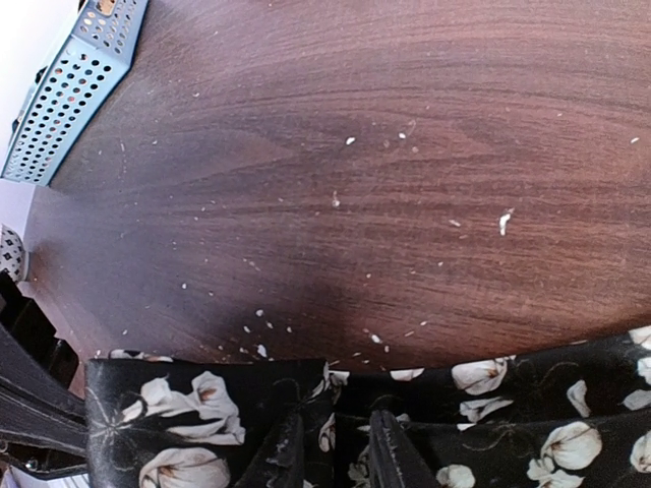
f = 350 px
Figure out the three-component gripper-frame offset to the basket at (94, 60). [centimetres] Roughly is fine. left: 24, up: 15, forward: 25
